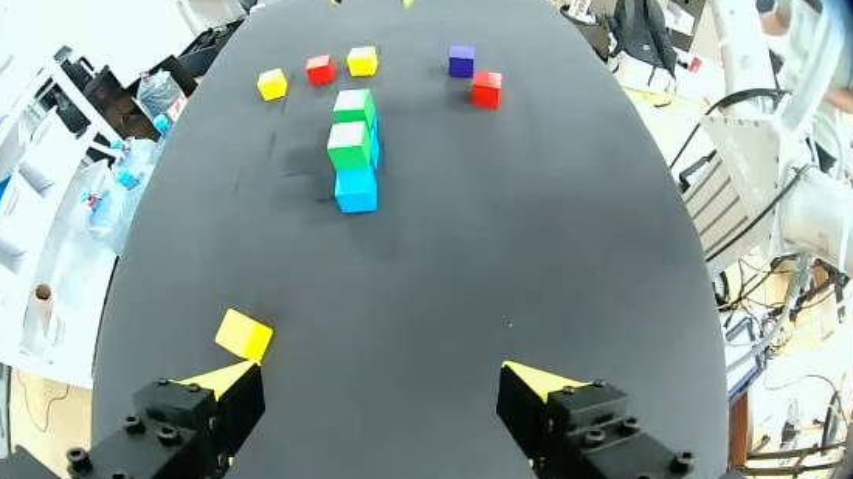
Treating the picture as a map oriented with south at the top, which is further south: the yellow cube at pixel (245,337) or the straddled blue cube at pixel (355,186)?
the straddled blue cube
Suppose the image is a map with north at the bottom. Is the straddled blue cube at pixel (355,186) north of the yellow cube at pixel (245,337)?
no
